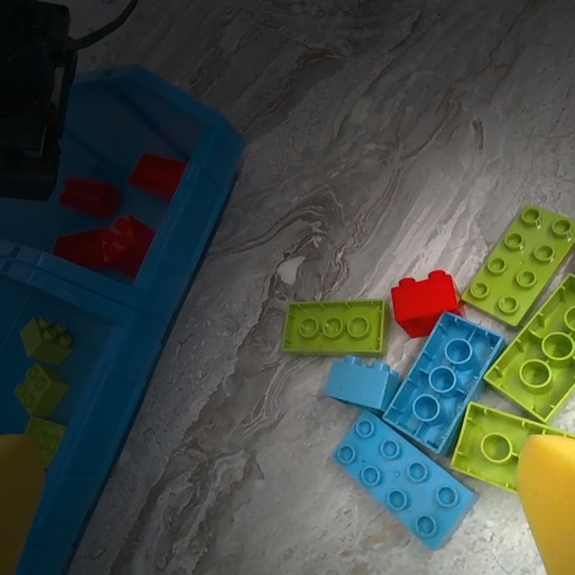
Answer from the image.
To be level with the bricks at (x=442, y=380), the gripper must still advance 12.6 centimetres.
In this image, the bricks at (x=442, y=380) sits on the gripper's right.
